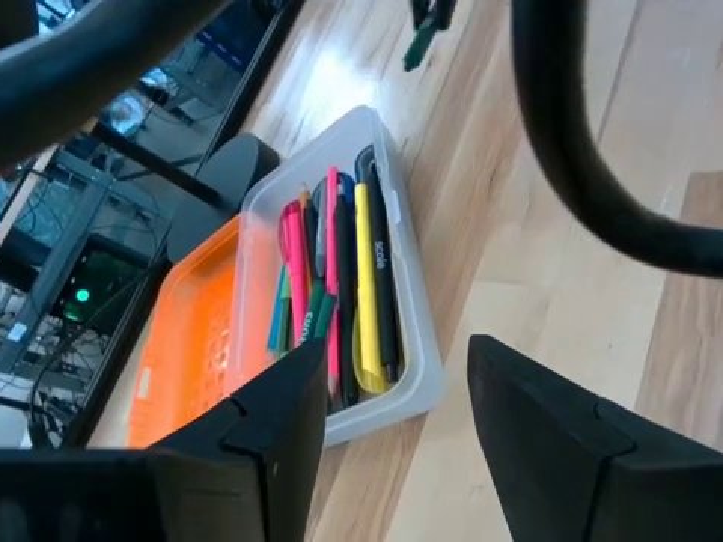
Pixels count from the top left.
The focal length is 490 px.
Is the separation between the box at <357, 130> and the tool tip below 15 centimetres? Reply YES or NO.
NO

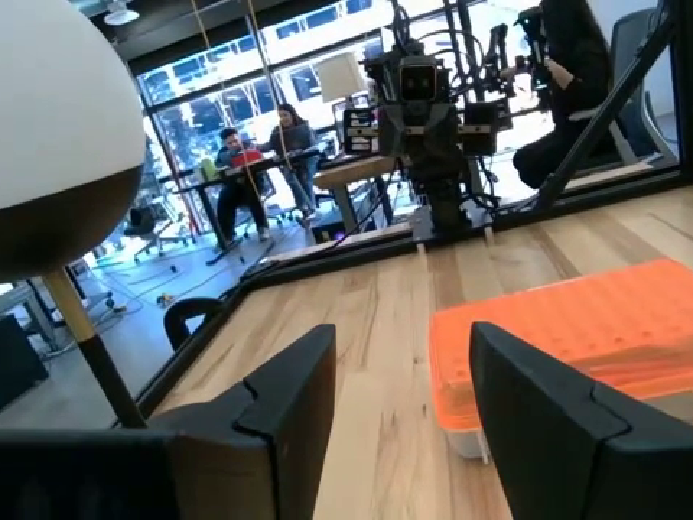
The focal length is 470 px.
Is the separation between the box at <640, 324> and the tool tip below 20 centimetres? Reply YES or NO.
NO

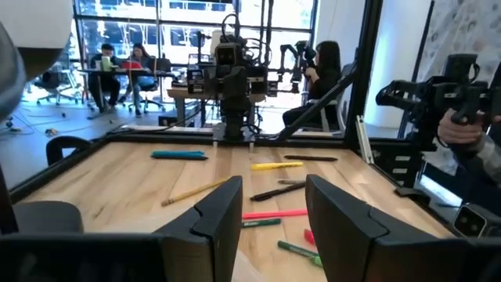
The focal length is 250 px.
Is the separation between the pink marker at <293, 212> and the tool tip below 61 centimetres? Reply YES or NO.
YES

